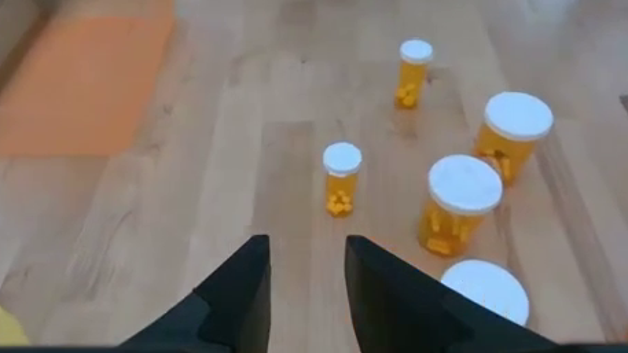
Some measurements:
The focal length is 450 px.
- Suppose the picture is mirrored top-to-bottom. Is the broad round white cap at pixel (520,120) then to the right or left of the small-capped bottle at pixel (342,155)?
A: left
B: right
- B: right
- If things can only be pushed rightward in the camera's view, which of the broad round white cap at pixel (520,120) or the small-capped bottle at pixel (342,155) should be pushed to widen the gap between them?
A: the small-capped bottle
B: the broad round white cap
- B: the broad round white cap
